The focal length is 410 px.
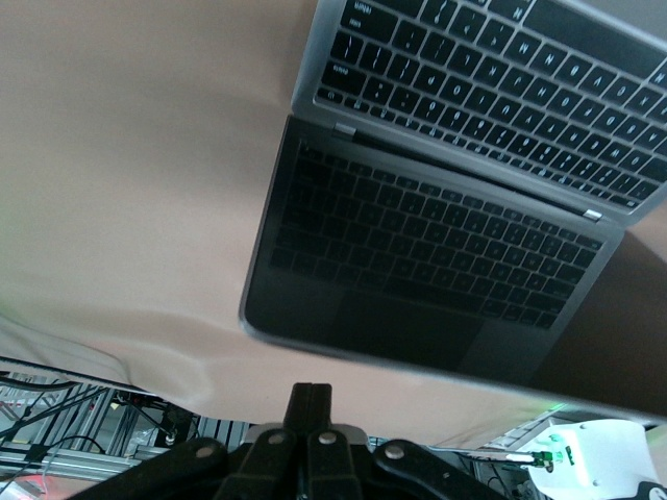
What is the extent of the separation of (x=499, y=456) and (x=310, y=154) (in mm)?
729

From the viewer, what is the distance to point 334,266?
0.21 m

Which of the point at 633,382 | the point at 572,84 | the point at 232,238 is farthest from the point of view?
the point at 232,238

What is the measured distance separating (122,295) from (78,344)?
145 mm

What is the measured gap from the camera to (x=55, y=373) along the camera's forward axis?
570 mm

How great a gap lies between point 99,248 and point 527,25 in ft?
1.31

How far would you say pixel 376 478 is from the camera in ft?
0.35

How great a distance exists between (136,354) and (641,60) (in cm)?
59.8

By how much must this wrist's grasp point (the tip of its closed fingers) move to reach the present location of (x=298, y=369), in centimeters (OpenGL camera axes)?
(-4.2, -9.4, -38.6)

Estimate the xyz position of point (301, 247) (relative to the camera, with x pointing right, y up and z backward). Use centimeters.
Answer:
(-1.8, 0.4, -21.3)

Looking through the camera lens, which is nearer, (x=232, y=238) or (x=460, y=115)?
(x=460, y=115)

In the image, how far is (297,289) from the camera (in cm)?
19.4

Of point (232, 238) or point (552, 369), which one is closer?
point (552, 369)

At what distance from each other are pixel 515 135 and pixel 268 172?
188mm

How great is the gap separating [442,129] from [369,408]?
0.48 metres

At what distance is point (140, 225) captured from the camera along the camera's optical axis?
37.0 cm

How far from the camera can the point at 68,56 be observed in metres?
0.27

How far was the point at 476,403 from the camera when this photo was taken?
61.5cm

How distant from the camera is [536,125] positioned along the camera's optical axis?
0.28 metres

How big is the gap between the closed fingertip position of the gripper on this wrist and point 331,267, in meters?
0.07

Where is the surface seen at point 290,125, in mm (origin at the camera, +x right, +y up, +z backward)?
(-32, 89, -279)

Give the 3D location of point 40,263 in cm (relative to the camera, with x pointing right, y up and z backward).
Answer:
(-30.4, -0.9, -41.1)

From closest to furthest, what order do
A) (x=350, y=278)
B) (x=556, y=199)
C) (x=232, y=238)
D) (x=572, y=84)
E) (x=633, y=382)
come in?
(x=350, y=278) < (x=633, y=382) < (x=572, y=84) < (x=556, y=199) < (x=232, y=238)

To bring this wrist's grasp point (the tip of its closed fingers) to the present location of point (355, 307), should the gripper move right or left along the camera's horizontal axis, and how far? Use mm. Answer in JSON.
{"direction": "right", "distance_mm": 20}

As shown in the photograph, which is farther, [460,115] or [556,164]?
[556,164]

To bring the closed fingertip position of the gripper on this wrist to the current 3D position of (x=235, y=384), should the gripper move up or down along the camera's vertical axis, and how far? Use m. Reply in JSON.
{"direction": "down", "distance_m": 0.128}

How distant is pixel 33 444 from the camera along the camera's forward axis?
3.360 ft
